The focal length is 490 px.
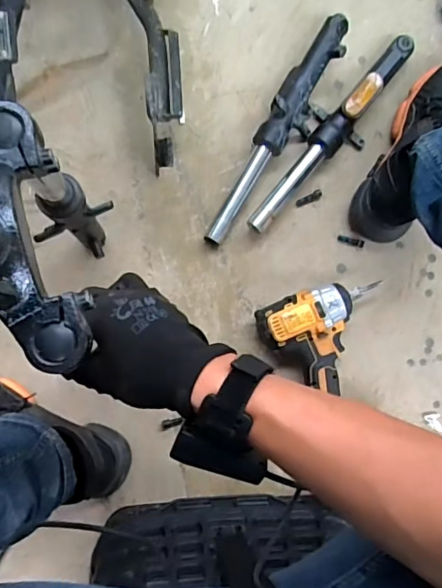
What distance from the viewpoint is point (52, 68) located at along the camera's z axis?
0.675 metres

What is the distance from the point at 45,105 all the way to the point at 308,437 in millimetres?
588

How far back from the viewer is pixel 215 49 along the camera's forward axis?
27.80 inches

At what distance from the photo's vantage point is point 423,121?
0.642m

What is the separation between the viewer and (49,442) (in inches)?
20.67

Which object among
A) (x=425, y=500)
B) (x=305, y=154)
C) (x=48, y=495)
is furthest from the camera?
(x=305, y=154)

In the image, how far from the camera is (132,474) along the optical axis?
2.141ft

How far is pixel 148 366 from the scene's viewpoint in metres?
0.331

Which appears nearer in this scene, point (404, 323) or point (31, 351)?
point (31, 351)

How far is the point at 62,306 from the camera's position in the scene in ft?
1.002

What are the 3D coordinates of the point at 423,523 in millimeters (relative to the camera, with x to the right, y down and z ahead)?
(109, 124, 268)

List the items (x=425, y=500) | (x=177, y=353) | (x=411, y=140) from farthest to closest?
(x=411, y=140), (x=177, y=353), (x=425, y=500)

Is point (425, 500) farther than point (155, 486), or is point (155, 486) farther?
point (155, 486)

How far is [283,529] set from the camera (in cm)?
56.2

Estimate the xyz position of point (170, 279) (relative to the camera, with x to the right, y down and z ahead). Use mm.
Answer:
(-70, -20, 674)

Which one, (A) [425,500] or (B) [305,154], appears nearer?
(A) [425,500]

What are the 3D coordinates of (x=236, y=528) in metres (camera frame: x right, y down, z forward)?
(0.018, 0.270, 0.570)

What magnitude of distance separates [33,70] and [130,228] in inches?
10.09

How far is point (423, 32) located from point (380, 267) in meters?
0.358

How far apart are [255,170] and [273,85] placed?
0.140 m

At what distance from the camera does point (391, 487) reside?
0.902ft

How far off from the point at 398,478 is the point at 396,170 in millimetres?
441

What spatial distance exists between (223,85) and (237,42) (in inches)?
2.76
